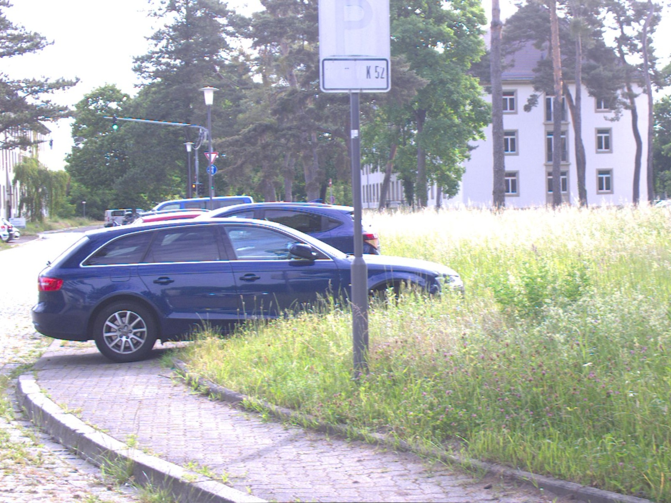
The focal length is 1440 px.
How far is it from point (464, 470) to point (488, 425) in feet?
1.42

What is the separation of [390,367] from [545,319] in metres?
1.22

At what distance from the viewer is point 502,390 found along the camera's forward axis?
867cm

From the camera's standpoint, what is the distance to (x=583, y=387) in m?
8.31

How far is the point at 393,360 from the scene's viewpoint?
996 cm

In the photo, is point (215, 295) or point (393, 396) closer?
point (393, 396)

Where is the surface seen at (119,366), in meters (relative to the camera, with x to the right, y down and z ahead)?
(-2.15, 1.14, 14.36)

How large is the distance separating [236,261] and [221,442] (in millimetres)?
5729

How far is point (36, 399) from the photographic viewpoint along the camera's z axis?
11903mm

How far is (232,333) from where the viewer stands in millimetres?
14489

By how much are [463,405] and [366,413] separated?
0.81 metres

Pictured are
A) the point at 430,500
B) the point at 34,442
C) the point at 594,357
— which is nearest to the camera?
the point at 430,500

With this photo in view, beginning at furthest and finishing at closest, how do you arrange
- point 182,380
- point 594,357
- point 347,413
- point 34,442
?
point 182,380 → point 34,442 → point 347,413 → point 594,357

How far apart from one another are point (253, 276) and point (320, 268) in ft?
2.31

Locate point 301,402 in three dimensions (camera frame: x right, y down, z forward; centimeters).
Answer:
(-24, 105, 1006)

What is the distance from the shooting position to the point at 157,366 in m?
14.2

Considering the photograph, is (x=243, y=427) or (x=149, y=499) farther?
(x=243, y=427)

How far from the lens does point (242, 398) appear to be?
1076cm

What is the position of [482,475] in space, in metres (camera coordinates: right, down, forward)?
(0.79, 1.19, 7.69)

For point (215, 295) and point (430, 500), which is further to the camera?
point (215, 295)

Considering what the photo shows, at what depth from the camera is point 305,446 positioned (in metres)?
9.01

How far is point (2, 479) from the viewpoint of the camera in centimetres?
849

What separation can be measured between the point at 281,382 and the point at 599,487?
12.6ft
